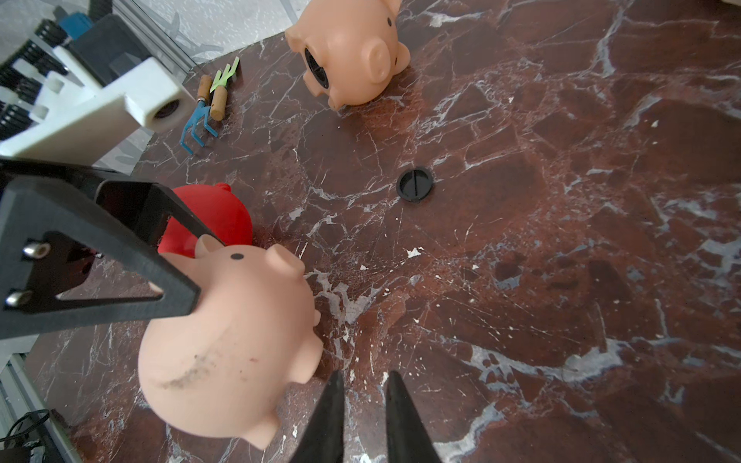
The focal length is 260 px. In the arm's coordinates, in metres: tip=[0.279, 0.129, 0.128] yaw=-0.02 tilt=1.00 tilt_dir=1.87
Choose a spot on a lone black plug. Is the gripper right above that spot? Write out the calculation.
Lone black plug: at (414, 184)
Spot straight below the gripper: (434, 377)
Offset right in the picture ≈ 0.000 m
Offset up in the picture ≈ 0.157 m
Picture right, in the arm's axes = (cos(yaw), sin(yaw)) = (cos(-0.02), sin(-0.02)) = (1.000, -0.020)
Picture up, in the arm's axes = (-sin(yaw), cos(yaw)) = (0.020, 1.000)
Move = offset right × picture right + offset up × picture up = 0.000 × (1.000, -0.020) + 0.157 × (0.020, 1.000) = (0.003, 0.157) m
Target = tip + move = (0.279, 0.129) + (0.003, 0.157) = (0.282, 0.286) m
Length of the move = √(0.003² + 0.157²) = 0.157 m
Lined up (within 0.02 m)? 0.157 ≥ 0.02, so no
